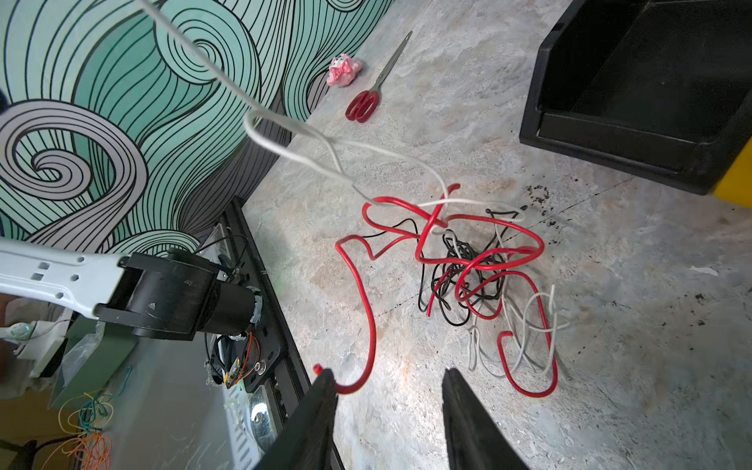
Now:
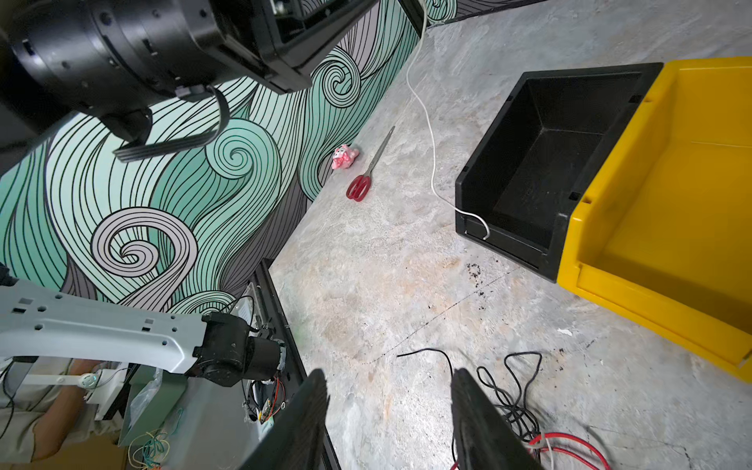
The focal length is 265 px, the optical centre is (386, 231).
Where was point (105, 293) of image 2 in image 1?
[13, 218]
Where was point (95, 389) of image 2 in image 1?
[28, 342]
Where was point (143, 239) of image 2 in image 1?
[67, 149]
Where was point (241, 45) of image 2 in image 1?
moved
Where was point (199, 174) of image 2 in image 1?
[148, 68]
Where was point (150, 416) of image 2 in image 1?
[89, 375]
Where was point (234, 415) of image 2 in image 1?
[194, 376]
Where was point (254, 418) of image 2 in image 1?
[219, 381]
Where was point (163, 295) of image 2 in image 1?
[100, 229]
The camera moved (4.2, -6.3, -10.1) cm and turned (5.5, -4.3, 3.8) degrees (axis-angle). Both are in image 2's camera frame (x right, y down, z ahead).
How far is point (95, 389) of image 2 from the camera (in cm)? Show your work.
In image 1: (28, 342)
Lens distortion: small, but non-square pixels can throw off triangulation
Depth by eye ≈ 100.1 cm
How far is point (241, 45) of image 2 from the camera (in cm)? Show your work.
In image 1: it moved, so can't triangulate
Depth by eye ≈ 13.2 cm
